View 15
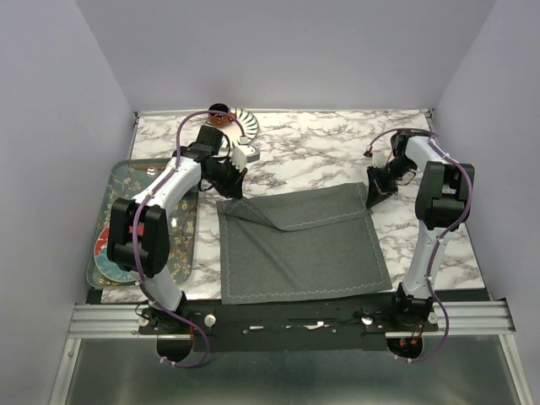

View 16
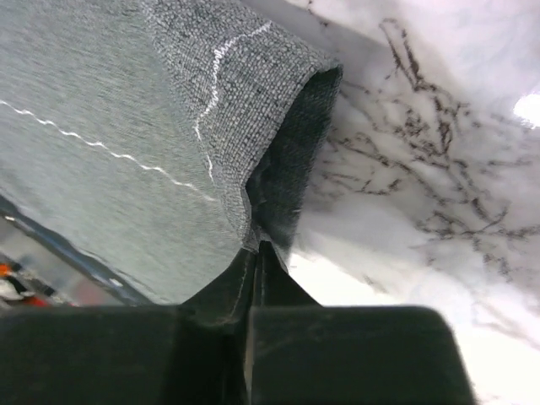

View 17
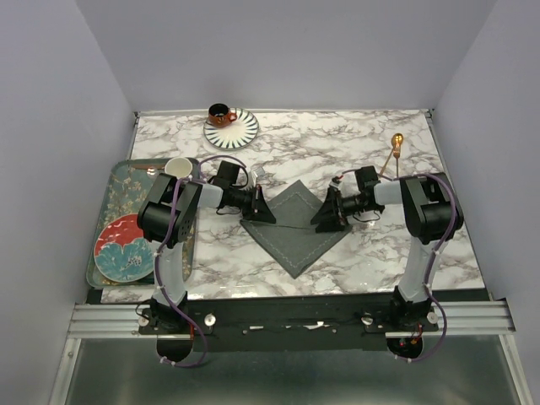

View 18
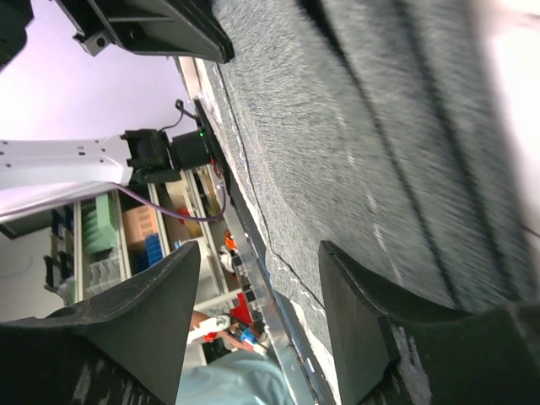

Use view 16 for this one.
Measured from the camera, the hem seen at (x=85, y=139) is 21.0 cm away.
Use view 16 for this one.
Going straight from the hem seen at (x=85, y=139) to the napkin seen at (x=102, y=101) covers 5.1 cm.
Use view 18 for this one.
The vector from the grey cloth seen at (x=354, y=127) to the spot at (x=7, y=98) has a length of 82.5 cm.
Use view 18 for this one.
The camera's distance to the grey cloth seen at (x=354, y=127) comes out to 9.7 cm.
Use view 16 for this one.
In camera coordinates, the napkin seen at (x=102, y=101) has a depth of 17.2 cm.
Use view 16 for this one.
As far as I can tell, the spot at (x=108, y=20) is 13.2 cm from the camera.
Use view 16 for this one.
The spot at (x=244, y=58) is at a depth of 9.2 cm.
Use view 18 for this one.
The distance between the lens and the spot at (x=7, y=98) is 66.8 cm.
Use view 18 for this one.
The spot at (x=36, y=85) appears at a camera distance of 66.9 cm.
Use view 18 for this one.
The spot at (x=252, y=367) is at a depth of 102.8 cm.
